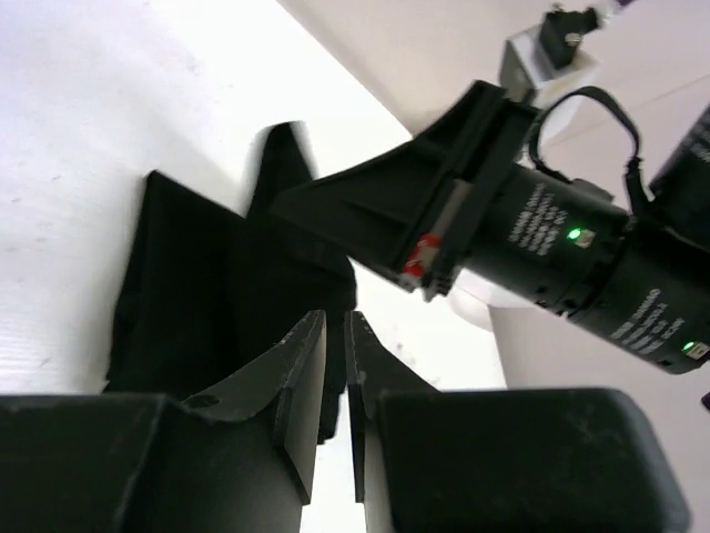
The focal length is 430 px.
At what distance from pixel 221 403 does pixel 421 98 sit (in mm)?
783

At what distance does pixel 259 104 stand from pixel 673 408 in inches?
30.03

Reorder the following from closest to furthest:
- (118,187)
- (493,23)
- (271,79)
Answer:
(118,187) < (271,79) < (493,23)

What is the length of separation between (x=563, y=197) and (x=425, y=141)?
66 mm

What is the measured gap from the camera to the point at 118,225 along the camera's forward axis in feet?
0.917

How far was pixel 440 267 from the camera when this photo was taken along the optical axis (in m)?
0.182

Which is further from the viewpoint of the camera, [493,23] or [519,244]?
[493,23]

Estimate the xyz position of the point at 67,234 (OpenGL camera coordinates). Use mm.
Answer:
(-165, 22, -252)

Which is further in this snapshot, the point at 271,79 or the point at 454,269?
the point at 271,79

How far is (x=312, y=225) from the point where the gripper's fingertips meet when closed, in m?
0.078

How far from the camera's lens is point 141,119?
32.0 centimetres

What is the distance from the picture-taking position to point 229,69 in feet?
1.394

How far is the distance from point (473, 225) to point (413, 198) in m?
0.036

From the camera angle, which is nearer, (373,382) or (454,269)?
(373,382)

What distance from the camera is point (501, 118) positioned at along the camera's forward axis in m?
0.192

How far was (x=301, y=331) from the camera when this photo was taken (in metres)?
0.119

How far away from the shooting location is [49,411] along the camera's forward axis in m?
0.033

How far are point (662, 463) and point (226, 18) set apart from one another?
0.524 meters

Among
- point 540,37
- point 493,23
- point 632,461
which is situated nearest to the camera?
point 632,461

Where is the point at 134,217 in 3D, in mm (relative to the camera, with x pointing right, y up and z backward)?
(-144, 38, -292)

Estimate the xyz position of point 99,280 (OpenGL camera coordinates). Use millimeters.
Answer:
(-149, -5, -259)

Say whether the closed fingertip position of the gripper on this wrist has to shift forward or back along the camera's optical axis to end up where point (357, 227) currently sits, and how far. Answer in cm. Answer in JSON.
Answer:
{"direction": "forward", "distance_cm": 6.0}

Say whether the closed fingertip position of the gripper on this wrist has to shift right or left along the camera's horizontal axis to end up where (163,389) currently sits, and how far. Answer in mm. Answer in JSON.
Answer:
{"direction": "left", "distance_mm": 107}

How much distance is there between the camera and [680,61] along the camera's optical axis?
2.374ft

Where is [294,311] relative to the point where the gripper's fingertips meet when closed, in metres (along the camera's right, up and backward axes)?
(-0.036, -0.014, -0.188)

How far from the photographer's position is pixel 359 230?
20.9 centimetres

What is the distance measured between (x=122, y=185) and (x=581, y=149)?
34.83 inches
